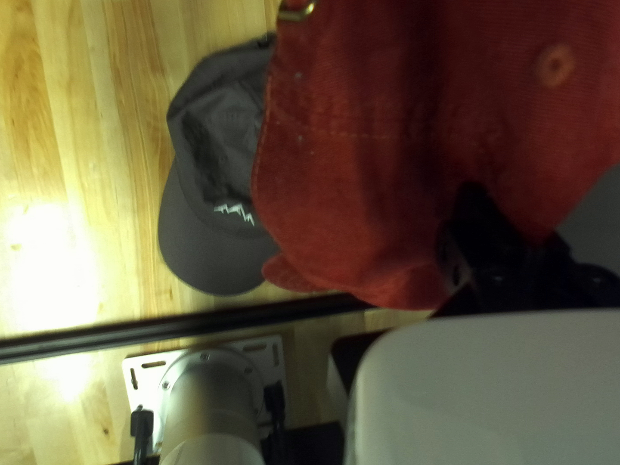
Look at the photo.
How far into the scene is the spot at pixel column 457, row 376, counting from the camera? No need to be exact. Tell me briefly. The depth of the spot at pixel column 457, row 376 is 68 mm.
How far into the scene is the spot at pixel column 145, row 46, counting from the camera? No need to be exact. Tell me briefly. The depth of the spot at pixel column 145, row 46 is 467 mm.
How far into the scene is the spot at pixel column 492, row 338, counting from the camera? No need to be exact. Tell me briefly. The depth of the spot at pixel column 492, row 338 is 74 mm.
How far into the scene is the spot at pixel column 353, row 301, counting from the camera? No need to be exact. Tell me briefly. The depth of the spot at pixel column 353, row 301 is 553 mm.
